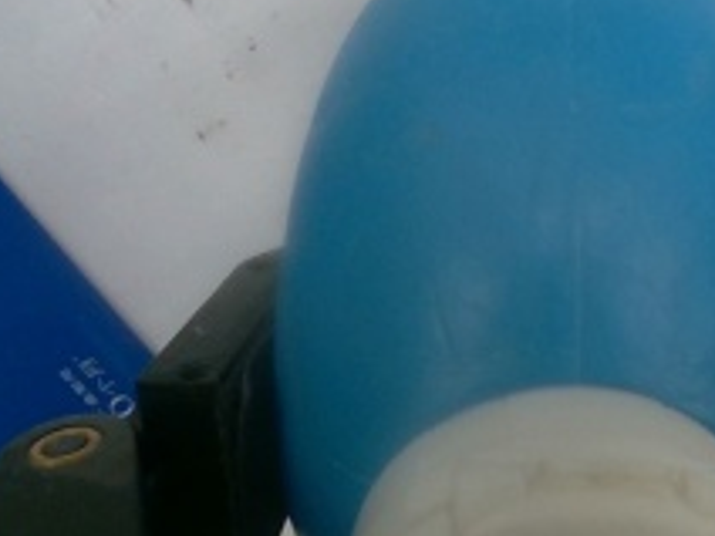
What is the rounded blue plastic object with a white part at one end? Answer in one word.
Bottle
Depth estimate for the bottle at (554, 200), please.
0.073 m
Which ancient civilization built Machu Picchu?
Machu Picchu was built by the Inca.
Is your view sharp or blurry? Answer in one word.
Blurry
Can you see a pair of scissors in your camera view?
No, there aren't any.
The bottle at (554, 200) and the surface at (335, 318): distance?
0.027 m
